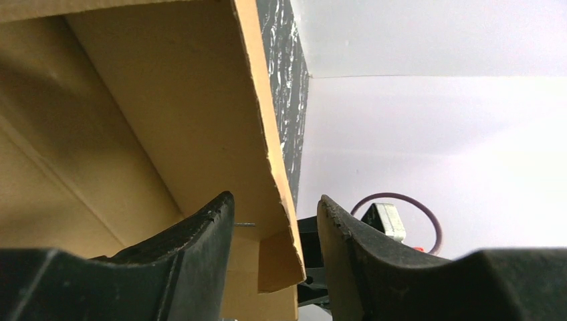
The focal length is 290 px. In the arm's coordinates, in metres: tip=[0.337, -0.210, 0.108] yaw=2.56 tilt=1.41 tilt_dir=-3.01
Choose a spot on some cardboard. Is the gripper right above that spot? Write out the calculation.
Cardboard: at (138, 130)
Spot straight below the gripper: (131, 188)
Gap right in the image ≈ 0.005 m
Gap up in the image ≈ 0.033 m
Image right, in the arm's axes = (cos(yaw), sin(yaw)) = (cos(2.56), sin(2.56)) = (-0.836, 0.549)
Image up, in the arm's axes = (-sin(yaw), cos(yaw)) = (-0.549, -0.836)
Move = gap right × image right + gap up × image up = 0.005 × (-0.836, 0.549) + 0.033 × (-0.549, -0.836) = (-0.022, -0.025) m
Goal = tip + move = (0.337, -0.210) + (-0.022, -0.025) = (0.315, -0.235) m
Length of the move = √((-0.022)² + (-0.025)²) = 0.033 m
Lined up (within 0.02 m)? 0.033 ≥ 0.02, so no
